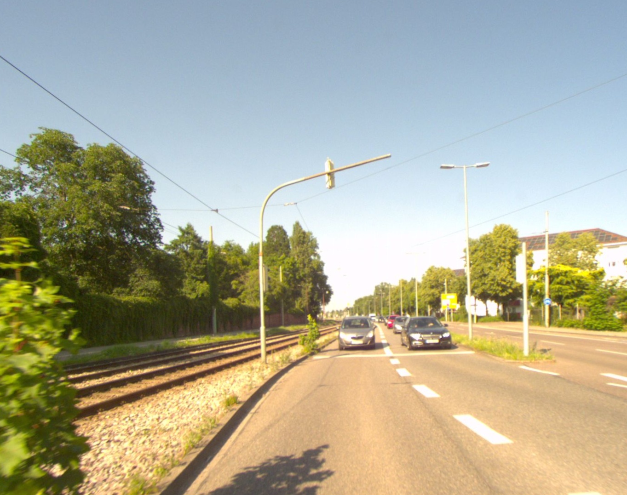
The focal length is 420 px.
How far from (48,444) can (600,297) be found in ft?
114

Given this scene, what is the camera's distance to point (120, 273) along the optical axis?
1217 inches

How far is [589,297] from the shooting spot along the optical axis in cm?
3597

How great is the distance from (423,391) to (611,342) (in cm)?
1748

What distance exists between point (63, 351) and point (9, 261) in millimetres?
5080

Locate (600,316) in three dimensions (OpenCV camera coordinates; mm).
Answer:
(20899, 4922, 28292)

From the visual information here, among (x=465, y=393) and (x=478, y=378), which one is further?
(x=478, y=378)

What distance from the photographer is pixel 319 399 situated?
8.13 m

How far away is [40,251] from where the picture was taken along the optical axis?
21125 mm

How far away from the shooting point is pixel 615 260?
73352mm

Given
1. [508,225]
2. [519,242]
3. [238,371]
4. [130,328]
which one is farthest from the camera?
[519,242]

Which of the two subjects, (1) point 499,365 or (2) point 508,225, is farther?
(2) point 508,225

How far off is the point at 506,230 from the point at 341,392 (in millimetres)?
63663

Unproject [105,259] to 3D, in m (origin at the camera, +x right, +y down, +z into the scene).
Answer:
(-13.95, 1.07, 30.11)

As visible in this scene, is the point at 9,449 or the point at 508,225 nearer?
the point at 9,449

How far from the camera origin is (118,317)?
1030 inches

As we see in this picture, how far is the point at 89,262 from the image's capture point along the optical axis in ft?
111

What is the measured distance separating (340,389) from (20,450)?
7373 millimetres

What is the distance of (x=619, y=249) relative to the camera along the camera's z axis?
73286mm

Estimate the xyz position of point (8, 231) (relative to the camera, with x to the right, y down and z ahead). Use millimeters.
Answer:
(-12086, -455, 18300)

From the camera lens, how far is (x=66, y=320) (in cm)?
2174

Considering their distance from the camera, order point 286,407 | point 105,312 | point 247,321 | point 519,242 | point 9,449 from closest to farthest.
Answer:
point 9,449
point 286,407
point 105,312
point 247,321
point 519,242

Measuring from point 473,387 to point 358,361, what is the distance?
18.7 feet
